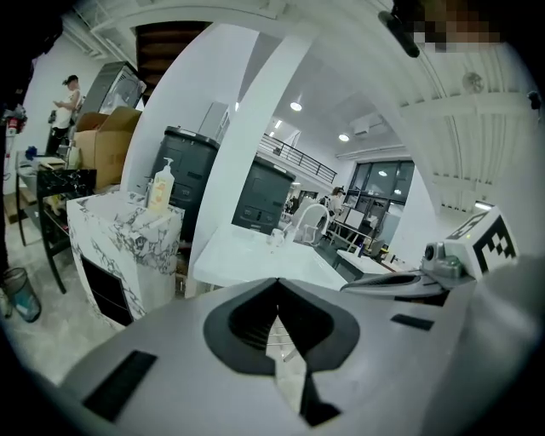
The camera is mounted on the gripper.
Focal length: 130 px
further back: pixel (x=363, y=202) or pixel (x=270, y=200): pixel (x=363, y=202)
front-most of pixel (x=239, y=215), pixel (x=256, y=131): pixel (x=256, y=131)
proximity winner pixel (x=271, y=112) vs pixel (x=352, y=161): pixel (x=271, y=112)
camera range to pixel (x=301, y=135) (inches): 239.9
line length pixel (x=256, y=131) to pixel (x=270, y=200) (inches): 24.3
